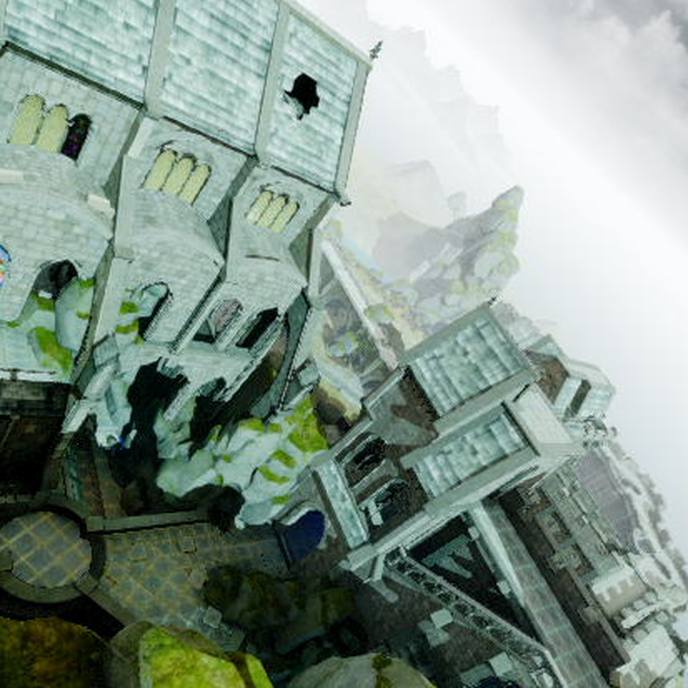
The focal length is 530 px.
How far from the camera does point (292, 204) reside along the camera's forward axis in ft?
113

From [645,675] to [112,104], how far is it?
5068 centimetres

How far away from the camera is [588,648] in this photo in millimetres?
29918

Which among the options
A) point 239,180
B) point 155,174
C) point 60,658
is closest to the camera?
point 60,658

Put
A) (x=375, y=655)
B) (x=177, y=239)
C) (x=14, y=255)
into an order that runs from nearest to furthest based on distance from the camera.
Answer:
(x=375, y=655), (x=14, y=255), (x=177, y=239)

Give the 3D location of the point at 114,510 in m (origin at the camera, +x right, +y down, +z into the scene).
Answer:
(-17.58, 12.83, 39.68)

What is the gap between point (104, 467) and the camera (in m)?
41.6

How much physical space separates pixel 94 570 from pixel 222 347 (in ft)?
48.0

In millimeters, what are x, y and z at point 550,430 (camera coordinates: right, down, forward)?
(12312, 5272, 31927)

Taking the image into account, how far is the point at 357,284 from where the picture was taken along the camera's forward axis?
76733mm

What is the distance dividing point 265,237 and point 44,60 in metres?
13.6

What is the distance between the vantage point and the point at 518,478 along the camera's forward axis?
1306 inches

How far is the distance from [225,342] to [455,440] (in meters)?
15.2

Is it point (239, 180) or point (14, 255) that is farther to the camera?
point (239, 180)

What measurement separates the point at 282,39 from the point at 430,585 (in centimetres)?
3099

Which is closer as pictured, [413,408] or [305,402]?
[413,408]

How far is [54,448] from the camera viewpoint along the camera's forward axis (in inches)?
1042

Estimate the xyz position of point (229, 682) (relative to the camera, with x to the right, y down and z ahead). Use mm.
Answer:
(-2620, 7738, 11707)

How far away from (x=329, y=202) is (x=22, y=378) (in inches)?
739

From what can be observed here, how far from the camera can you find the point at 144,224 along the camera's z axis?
25185mm

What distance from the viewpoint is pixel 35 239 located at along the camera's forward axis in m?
22.4

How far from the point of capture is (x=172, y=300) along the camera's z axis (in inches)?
1117

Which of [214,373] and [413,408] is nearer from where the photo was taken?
[413,408]
